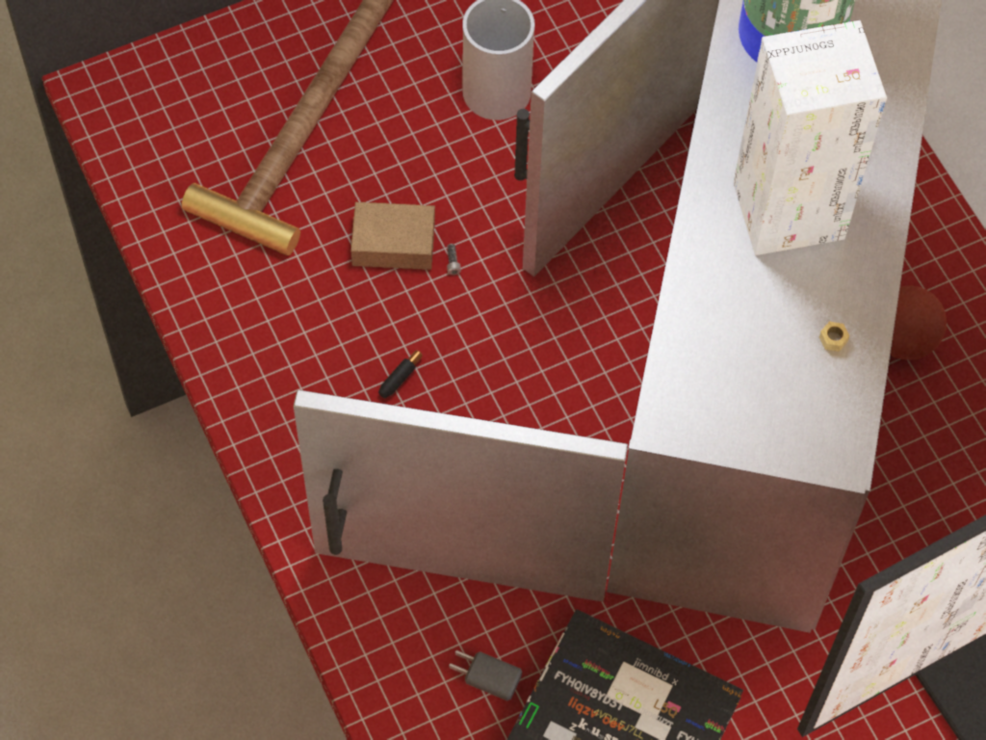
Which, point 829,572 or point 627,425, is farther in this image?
point 627,425

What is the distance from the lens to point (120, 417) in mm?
2866

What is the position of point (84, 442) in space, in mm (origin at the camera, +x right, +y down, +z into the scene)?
(-509, 91, 2850)

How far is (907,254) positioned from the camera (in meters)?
2.124

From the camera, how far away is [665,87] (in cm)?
207.3

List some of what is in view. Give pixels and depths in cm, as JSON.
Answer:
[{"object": "ball", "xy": [917, 324], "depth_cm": 202.0}, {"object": "plug", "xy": [400, 375], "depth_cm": 204.6}]

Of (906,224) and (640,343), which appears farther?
(640,343)

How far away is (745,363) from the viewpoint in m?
1.740

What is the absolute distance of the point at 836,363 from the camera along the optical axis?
5.711 ft

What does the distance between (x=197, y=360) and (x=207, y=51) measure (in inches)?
13.24

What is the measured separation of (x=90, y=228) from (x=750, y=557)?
94.4cm

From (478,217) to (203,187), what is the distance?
0.841 feet

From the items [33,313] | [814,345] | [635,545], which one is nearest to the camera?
[814,345]

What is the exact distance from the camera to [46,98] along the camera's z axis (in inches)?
87.95

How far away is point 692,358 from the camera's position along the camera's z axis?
174.1 cm

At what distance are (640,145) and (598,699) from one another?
1.738 feet

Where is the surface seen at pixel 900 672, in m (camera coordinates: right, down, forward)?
(0.319, 0.236, 1.790)

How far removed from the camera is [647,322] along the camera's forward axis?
6.852ft
